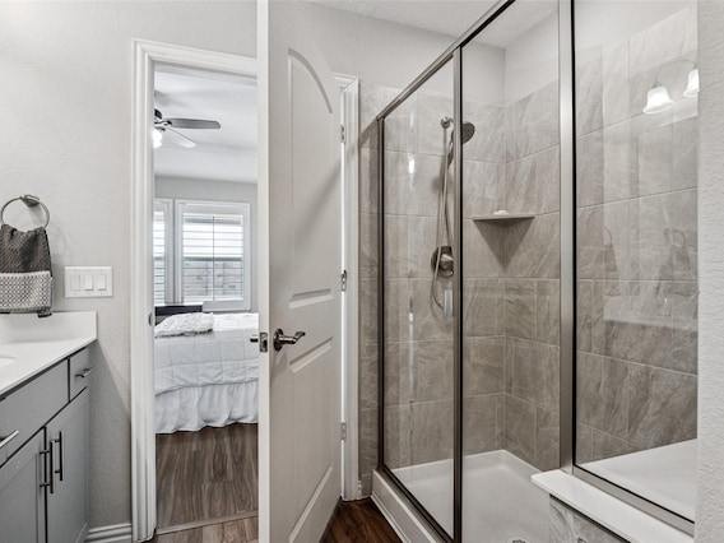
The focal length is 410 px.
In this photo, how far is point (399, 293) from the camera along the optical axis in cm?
195

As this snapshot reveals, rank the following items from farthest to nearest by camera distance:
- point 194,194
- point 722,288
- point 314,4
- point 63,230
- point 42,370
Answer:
point 194,194
point 314,4
point 63,230
point 42,370
point 722,288

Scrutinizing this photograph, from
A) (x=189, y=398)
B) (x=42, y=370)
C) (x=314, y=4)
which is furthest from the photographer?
(x=189, y=398)

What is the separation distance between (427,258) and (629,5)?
1004mm

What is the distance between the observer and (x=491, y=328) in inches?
63.8

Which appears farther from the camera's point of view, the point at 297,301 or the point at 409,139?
the point at 409,139

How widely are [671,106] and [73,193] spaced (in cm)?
206

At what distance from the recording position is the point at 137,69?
171 centimetres

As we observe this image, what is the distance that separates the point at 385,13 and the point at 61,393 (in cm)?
220

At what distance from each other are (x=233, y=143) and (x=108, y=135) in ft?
9.30

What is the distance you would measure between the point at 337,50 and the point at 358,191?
0.72 meters

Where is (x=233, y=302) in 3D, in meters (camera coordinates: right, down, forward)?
(-1.88, 0.46, 6.00)

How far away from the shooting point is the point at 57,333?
1.65m

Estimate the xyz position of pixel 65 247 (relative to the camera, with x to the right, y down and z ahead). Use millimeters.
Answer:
(-1213, -96, 1667)

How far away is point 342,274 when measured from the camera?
2026mm

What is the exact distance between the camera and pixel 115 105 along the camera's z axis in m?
1.71

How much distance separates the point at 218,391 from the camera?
9.91 ft

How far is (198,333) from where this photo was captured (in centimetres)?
319

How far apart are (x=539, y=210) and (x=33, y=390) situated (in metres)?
1.75

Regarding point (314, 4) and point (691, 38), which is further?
point (314, 4)

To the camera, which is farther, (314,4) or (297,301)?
(314,4)

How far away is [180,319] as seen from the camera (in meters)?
3.72

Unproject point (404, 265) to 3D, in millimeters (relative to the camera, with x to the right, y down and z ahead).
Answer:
(196, -26, 1904)
